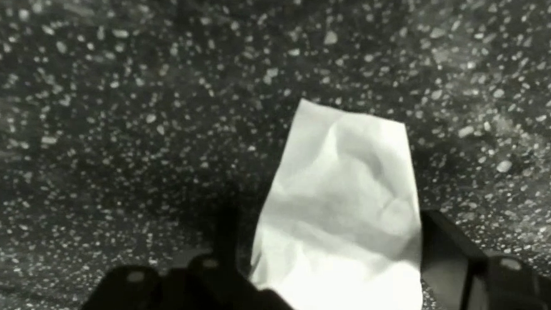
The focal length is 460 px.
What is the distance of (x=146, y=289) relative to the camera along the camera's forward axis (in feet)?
0.35

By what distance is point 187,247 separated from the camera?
176 millimetres

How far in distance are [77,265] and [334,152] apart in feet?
0.38

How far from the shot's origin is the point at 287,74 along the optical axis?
0.13 meters

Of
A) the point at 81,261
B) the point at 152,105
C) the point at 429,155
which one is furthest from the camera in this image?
the point at 81,261

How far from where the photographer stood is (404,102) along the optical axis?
0.14m

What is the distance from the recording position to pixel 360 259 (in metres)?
0.16

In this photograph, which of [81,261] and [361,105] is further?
[81,261]

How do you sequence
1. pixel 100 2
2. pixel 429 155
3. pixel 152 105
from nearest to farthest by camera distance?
1. pixel 100 2
2. pixel 152 105
3. pixel 429 155

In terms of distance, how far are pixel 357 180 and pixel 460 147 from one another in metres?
0.04

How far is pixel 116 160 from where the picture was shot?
14.3cm

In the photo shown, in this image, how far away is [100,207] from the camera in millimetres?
158

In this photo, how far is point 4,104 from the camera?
0.12m

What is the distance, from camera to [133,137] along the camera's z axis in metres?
0.14

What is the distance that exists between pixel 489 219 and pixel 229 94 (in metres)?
0.11

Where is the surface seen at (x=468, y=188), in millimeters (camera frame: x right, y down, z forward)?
(67, 12, 164)

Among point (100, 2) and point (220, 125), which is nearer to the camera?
point (100, 2)

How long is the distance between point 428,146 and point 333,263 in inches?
1.97

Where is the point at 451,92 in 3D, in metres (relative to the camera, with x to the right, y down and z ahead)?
(0.050, -0.018, 0.135)

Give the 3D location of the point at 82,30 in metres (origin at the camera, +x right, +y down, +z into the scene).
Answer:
(-0.048, -0.031, 0.113)

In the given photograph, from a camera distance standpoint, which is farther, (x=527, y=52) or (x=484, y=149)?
(x=484, y=149)

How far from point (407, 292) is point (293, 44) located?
99 mm

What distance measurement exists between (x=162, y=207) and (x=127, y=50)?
0.202ft
